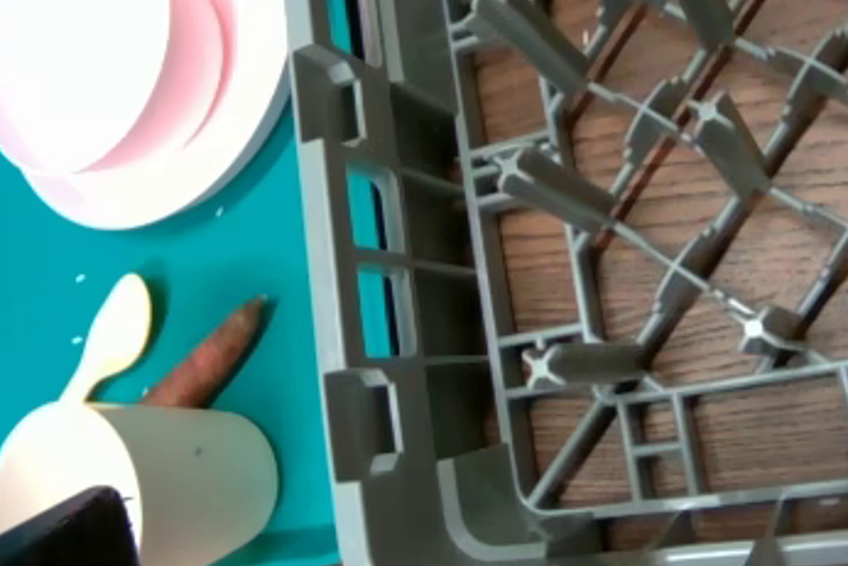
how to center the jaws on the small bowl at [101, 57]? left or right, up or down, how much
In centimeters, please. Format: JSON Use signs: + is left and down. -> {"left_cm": 17.2, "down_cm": -0.4}
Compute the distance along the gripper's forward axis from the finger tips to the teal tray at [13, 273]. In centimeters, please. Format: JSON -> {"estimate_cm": 30.3}
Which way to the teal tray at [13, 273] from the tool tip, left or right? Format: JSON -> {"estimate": "left"}
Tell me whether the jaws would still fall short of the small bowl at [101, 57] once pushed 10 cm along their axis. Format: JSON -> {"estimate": true}
